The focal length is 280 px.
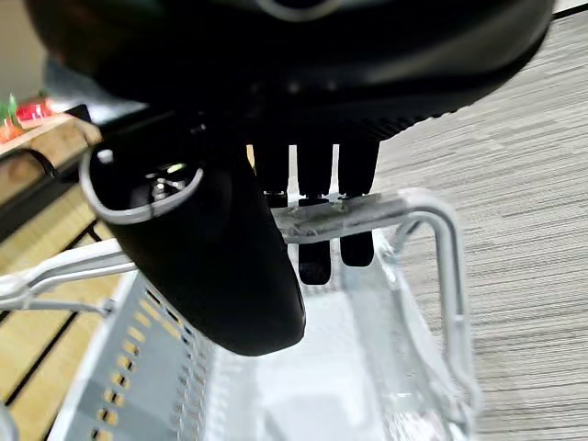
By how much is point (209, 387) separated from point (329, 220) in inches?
14.28

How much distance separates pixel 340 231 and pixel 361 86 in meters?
0.05

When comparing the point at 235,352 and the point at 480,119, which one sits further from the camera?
the point at 480,119

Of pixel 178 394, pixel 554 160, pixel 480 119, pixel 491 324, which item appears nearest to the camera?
pixel 178 394

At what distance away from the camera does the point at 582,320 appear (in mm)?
548

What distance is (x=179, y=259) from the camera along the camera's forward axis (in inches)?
2.64

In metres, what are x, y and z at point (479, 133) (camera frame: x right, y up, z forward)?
(0.819, 0.423, 1.227)

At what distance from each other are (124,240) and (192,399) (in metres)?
0.34

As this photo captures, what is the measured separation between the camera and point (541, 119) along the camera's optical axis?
1127 mm

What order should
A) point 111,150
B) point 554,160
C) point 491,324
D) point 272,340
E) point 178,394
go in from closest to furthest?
point 111,150, point 272,340, point 178,394, point 491,324, point 554,160

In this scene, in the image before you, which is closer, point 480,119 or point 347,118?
point 347,118

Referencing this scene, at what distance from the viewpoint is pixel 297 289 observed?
0.10 metres

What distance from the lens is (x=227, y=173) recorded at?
0.207 feet

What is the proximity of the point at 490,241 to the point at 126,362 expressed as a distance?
88.0 centimetres

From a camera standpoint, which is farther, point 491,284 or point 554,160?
point 554,160

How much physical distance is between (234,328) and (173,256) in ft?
0.13

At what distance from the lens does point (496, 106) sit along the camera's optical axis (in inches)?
53.51

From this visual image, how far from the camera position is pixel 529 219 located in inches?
30.83

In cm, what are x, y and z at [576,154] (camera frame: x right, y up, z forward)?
(92.9, 24.5, 90.0)

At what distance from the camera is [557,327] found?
1.832 feet

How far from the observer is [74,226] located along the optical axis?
569 millimetres

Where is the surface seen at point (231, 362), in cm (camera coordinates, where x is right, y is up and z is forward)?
(-9.0, -19.5, 40.5)

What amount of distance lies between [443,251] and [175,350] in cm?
31.1
